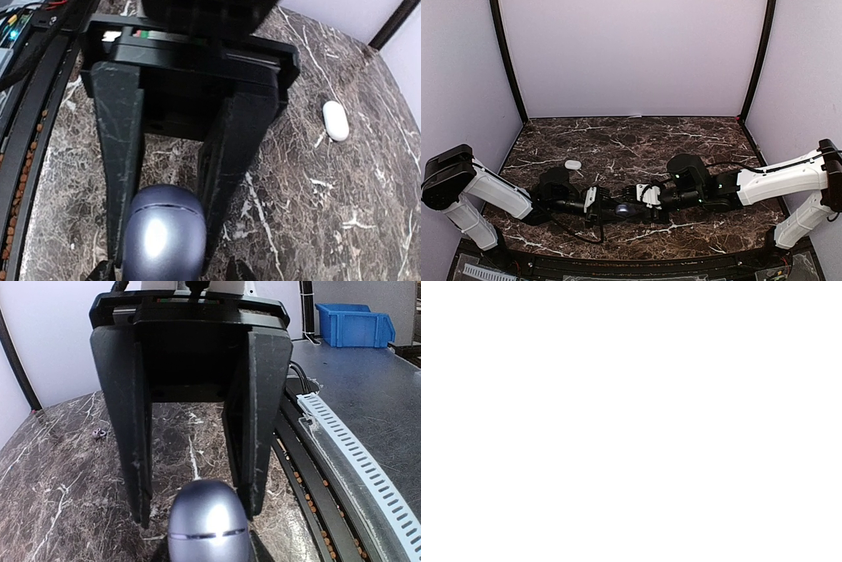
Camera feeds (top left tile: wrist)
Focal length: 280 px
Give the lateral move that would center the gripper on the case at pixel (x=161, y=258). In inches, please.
Left 0.1 inches
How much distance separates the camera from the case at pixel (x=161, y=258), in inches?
3.0 inches
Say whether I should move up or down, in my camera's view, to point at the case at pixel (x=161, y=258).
Up
